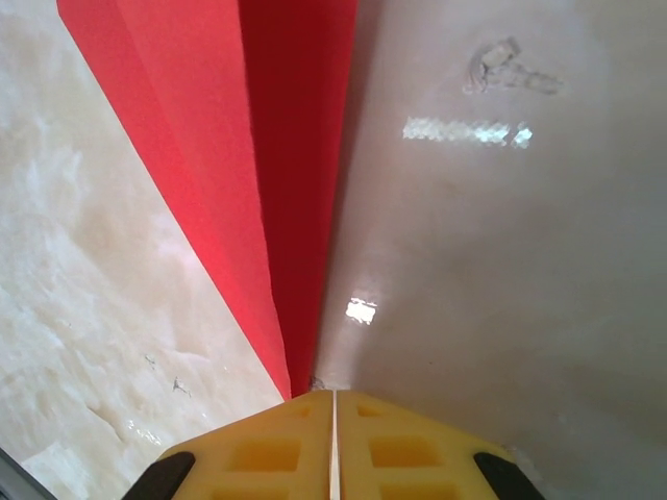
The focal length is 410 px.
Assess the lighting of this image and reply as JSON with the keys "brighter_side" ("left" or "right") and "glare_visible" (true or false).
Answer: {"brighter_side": "left", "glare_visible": true}
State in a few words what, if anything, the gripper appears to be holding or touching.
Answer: Nothing clearly held; possibly touching a red tip.
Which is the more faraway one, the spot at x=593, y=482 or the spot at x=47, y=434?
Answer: spot at x=47, y=434
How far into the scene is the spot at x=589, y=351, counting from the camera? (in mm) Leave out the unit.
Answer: 67
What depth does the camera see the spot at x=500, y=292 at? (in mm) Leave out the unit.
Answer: 72
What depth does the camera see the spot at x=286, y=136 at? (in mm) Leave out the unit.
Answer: 67
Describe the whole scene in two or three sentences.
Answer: A folded red object, possibly paper or card, narrows to a point near the tips of a yellow two-fingered gripper at the bottom of the view. Around it are pale, glossy, marbled surfaces in cream and greyish tones, with a few bright reflections on the right.
